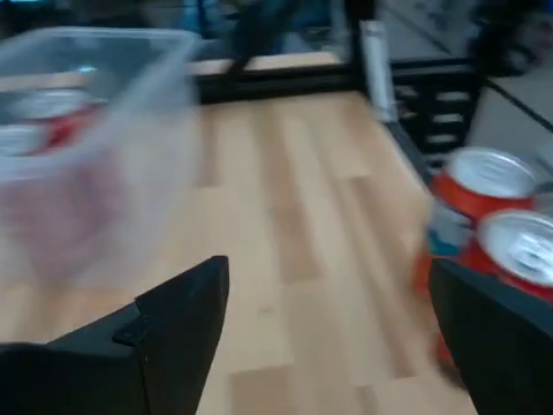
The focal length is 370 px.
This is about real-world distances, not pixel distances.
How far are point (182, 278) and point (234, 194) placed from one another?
1.131 ft

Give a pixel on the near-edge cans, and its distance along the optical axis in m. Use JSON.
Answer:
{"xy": [507, 225], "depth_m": 0.206}

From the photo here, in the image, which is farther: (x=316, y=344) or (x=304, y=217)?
(x=304, y=217)

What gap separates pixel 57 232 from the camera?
0.31 metres

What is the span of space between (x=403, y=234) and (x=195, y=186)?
0.24 metres

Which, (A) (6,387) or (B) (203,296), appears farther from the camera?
(B) (203,296)

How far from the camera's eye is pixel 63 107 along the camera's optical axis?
346mm

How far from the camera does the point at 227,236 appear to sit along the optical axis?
0.38 m

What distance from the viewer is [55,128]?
0.32 metres

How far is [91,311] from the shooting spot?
12.70 inches

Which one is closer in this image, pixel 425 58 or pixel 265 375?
pixel 265 375

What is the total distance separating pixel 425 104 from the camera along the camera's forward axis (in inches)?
25.05

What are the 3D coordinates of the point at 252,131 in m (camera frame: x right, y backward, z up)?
(-0.033, -0.533, 0.107)

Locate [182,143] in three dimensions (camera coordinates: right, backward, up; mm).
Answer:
(-106, -432, 73)

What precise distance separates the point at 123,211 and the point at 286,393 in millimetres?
203

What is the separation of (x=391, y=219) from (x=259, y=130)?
0.24m

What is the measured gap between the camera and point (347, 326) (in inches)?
11.65

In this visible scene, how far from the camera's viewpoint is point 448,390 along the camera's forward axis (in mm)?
253
